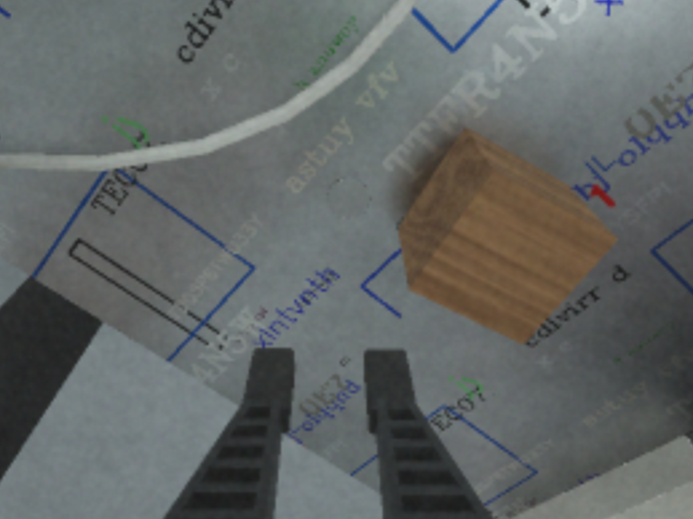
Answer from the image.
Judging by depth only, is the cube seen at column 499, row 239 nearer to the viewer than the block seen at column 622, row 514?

yes

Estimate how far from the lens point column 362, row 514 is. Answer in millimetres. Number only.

1309

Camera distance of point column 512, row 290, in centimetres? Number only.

20.1

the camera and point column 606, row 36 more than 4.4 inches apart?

yes

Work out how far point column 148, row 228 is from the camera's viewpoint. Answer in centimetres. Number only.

24.5

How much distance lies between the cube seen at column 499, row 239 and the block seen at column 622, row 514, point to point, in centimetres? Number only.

19.9

